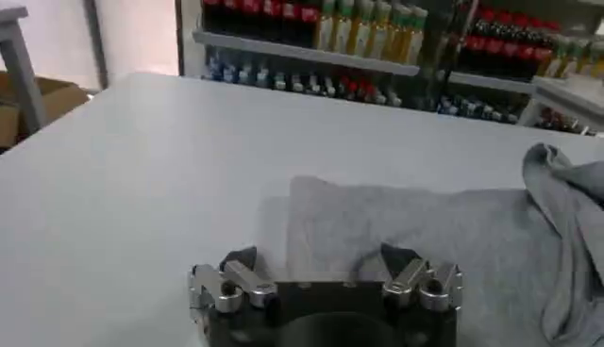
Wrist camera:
How far does the camera sit from point [172, 194]? A rough figure will do. -> around 276 mm
Distance, point [495, 103] to point [356, 78]? A rough figure will do. -> around 704 mm
What's the distance from my viewpoint to point [356, 78]? A rough figure will do. -> around 1411 mm
